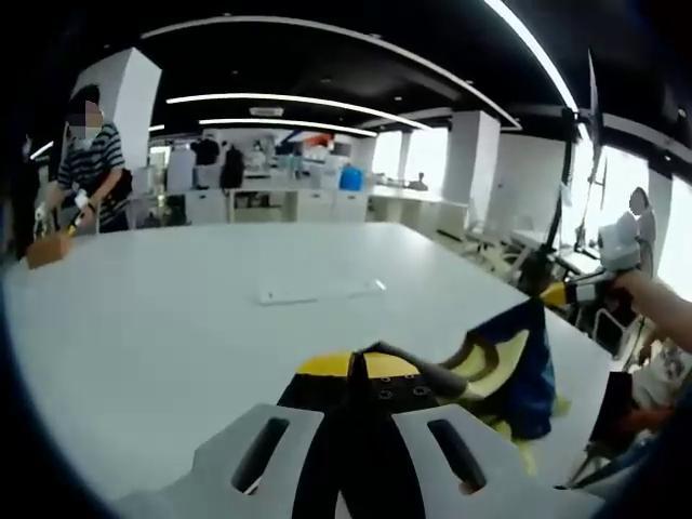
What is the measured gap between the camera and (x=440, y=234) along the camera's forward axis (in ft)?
13.41

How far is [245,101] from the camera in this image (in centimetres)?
416.2

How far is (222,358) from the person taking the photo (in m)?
0.28

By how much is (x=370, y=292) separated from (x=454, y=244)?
3.52 meters

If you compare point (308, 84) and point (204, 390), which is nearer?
point (204, 390)

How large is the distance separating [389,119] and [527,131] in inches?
137.53

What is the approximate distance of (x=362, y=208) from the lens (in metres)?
2.51

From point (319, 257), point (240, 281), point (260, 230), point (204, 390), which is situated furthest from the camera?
point (260, 230)

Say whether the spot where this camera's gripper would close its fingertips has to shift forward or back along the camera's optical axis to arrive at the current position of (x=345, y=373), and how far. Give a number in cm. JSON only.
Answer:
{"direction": "back", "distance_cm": 3.7}

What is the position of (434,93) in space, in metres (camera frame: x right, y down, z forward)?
(1.440, -2.953, 3.278)

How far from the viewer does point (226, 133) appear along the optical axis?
4746 millimetres

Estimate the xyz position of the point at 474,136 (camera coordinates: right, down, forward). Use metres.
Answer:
(2.178, -2.162, 3.413)

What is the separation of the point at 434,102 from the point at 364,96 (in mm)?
1451

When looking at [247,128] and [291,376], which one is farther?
[247,128]

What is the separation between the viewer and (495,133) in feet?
11.33

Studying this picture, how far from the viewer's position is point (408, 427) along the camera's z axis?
0.05 meters

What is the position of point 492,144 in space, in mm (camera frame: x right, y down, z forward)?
(2654, -2134, 3502)

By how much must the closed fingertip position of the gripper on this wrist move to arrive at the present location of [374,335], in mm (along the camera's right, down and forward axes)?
(36, 93, 261)

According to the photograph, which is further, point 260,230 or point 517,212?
point 517,212

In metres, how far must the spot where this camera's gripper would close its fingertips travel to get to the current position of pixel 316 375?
0.04

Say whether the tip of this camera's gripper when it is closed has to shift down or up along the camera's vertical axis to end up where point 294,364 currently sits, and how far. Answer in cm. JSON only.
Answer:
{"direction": "down", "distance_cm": 11.1}

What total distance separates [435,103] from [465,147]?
3.826 feet

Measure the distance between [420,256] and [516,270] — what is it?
162.1cm

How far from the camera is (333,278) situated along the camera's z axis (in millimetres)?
567

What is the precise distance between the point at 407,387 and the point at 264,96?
206.94 inches

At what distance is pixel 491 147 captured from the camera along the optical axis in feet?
11.55

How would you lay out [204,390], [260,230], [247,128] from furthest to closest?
[247,128] → [260,230] → [204,390]
